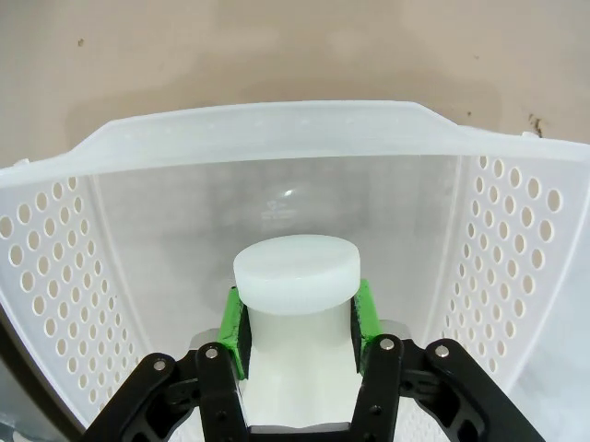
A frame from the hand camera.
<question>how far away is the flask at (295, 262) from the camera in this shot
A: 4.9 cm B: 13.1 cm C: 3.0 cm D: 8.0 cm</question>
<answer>B: 13.1 cm</answer>
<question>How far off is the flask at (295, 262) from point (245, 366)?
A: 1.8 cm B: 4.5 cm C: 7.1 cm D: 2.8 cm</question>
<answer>B: 4.5 cm</answer>
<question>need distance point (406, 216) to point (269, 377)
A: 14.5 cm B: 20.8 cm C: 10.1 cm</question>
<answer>C: 10.1 cm</answer>
